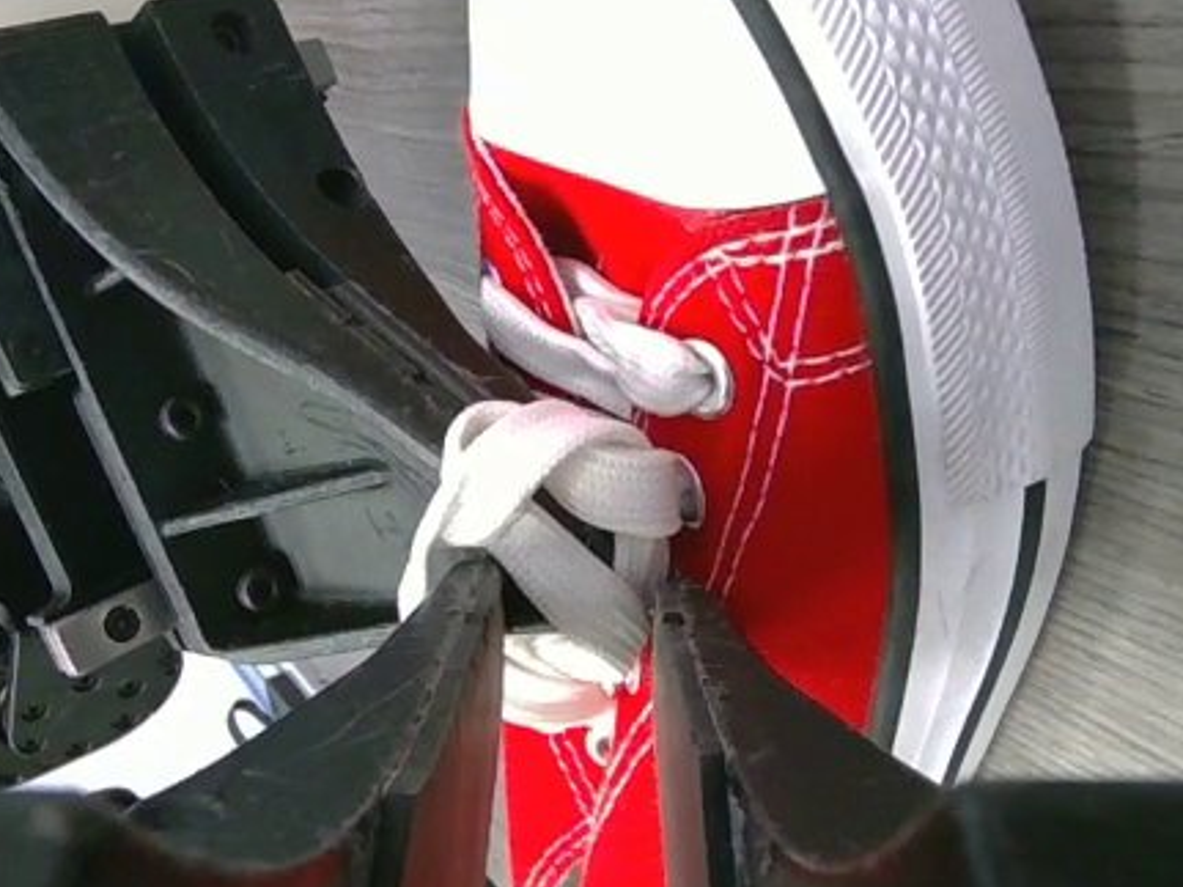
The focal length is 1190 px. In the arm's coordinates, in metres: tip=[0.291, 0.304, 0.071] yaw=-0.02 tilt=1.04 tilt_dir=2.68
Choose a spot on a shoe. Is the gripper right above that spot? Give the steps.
Shoe: at (783, 292)
Spot straight below the gripper: (901, 476)
Error right in the picture ≈ 0.014 m (as if seen from straight overhead; perspective puts the point's pixel left of the landing spot)
Error up in the picture ≈ 0.042 m
Picture right, in the arm's axes = (cos(yaw), sin(yaw)) = (cos(-0.02), sin(-0.02)) = (1.000, -0.020)
Picture up, in the arm's axes = (-sin(yaw), cos(yaw)) = (0.020, 1.000)
Move = error right × picture right + error up × picture up = 0.014 × (1.000, -0.020) + 0.042 × (0.020, 1.000) = (0.015, 0.042) m
New position = tip + move = (0.291, 0.304) + (0.015, 0.042) = (0.306, 0.346) m
Length of the move = √(0.015² + 0.042²) = 0.045 m
Lined up (within 0.02 m)? 0.045 ≥ 0.02, so no
